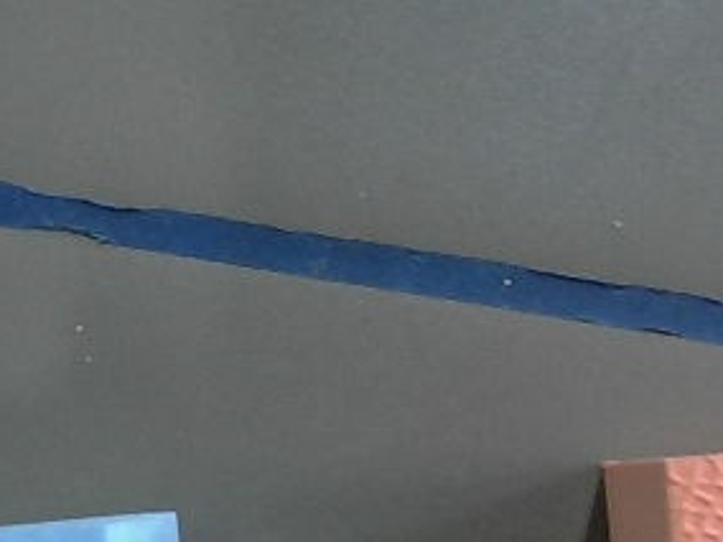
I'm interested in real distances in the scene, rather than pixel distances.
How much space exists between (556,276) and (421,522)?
6.2cm

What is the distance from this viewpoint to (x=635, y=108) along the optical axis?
264 mm

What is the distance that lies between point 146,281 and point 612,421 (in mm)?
107

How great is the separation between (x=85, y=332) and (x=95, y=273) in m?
0.013

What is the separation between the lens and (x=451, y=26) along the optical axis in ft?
0.885

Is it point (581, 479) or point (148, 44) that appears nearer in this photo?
point (581, 479)

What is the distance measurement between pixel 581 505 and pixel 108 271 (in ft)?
0.383

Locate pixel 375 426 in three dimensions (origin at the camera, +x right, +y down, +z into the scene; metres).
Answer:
(0.003, 0.034, 0.256)

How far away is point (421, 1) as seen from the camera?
0.271m

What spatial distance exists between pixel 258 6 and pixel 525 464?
0.119 m

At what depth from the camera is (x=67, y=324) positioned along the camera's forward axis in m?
0.264

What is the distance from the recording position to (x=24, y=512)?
25.7 centimetres

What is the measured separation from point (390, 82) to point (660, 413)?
0.309 feet

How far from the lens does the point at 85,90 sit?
273 mm

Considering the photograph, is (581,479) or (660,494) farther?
(581,479)

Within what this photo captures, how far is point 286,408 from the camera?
258mm

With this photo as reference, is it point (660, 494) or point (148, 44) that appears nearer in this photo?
point (660, 494)

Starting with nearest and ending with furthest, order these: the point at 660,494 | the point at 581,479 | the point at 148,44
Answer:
the point at 660,494
the point at 581,479
the point at 148,44

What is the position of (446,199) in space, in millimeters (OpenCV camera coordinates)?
(19, -16, 263)

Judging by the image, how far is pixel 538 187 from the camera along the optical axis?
26.3 cm

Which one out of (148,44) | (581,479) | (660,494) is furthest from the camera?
(148,44)

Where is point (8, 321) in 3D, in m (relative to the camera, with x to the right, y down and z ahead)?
(-0.079, 0.012, 0.265)

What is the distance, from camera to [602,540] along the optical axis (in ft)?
0.816
